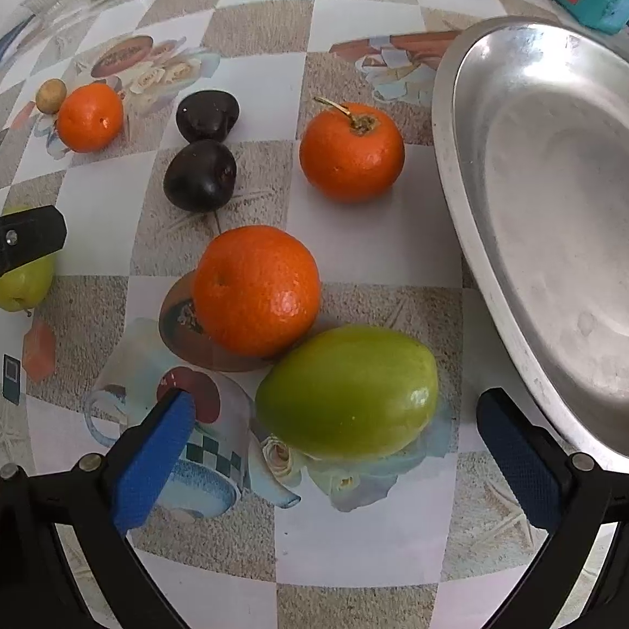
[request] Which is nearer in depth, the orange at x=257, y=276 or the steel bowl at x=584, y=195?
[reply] The orange
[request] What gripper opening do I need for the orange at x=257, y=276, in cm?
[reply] 3.8 cm
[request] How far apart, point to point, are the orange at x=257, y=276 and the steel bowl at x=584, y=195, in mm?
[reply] 155 mm
